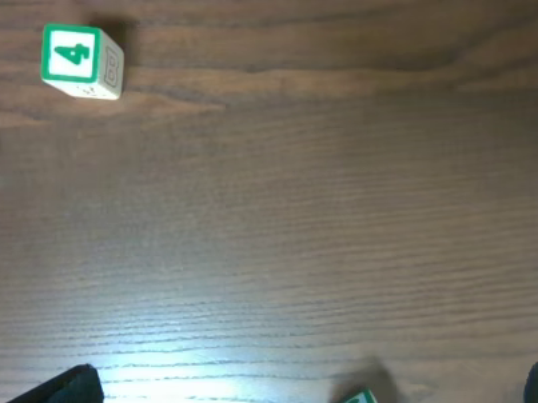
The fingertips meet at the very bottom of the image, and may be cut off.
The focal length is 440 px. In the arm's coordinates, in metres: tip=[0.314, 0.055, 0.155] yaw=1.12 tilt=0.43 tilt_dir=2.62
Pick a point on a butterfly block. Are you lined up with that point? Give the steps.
Butterfly block: pixel (80, 54)
Where the gripper would land: (299, 295)
Error right in the picture ≈ -0.114 m
Error up in the picture ≈ 0.129 m
Picture right, in the arm's axes = (cos(yaw), sin(yaw)) = (cos(1.12), sin(1.12)) = (0.436, 0.900)
Picture up, in the arm's axes = (-sin(yaw), cos(yaw)) = (-0.900, 0.436)
Move = error right × picture right + error up × picture up = -0.114 × (0.436, 0.900) + 0.129 × (-0.900, 0.436) = (-0.166, -0.046) m
Target = tip + move = (0.314, 0.055) + (-0.166, -0.046) = (0.148, 0.009) m
Distance to move = √((-0.166)² + (-0.046)²) = 0.172 m
Lined up (within 0.02 m)? 0.172 ≥ 0.02, so no
